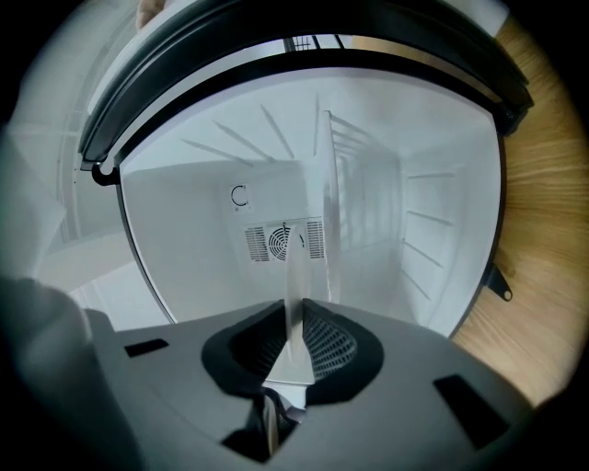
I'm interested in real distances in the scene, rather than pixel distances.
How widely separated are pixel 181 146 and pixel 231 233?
0.232 metres

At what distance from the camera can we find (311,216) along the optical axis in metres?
0.285

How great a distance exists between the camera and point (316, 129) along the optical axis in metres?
0.126

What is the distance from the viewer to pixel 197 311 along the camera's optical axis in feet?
0.624

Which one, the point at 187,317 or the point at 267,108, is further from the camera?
the point at 187,317

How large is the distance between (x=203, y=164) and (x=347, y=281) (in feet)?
1.211

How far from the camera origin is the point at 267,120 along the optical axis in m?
0.099

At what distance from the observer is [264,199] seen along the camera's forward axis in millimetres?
284

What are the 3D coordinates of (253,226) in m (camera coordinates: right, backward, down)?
(-0.093, -0.306, -0.016)

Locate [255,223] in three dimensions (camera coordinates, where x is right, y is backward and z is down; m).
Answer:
(-0.088, -0.303, -0.024)

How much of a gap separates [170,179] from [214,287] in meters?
0.204

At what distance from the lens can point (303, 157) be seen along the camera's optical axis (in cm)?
23.1

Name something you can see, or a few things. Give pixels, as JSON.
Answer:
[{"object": "plate", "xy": [300, 271]}]

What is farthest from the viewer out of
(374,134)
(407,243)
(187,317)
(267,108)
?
(407,243)

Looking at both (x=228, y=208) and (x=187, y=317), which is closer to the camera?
(x=187, y=317)

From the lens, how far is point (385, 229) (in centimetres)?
27.0

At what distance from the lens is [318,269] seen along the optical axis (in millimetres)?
318

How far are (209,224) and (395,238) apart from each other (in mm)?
392
